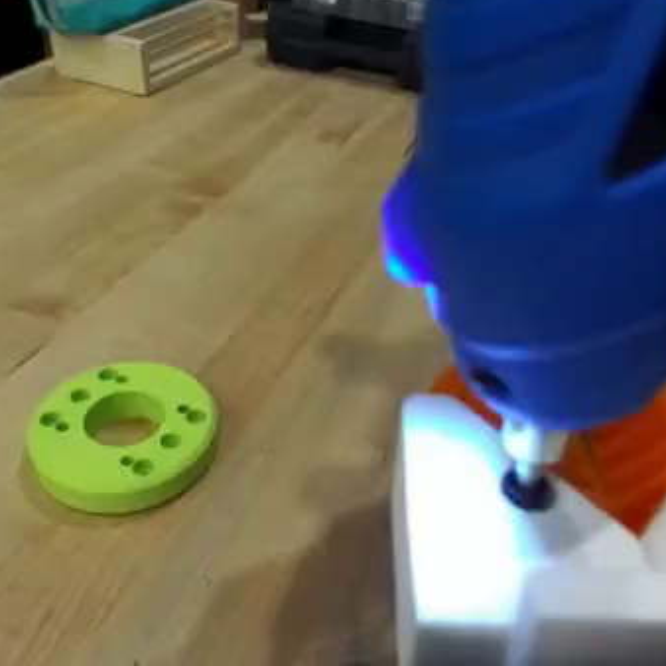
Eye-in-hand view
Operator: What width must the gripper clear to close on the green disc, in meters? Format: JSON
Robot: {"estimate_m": 0.087}
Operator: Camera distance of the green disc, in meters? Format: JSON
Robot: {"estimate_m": 0.324}
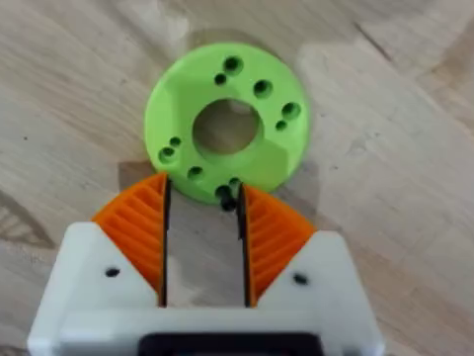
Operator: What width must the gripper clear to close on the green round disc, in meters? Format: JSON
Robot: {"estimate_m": 0.087}
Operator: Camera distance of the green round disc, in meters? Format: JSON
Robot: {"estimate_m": 0.192}
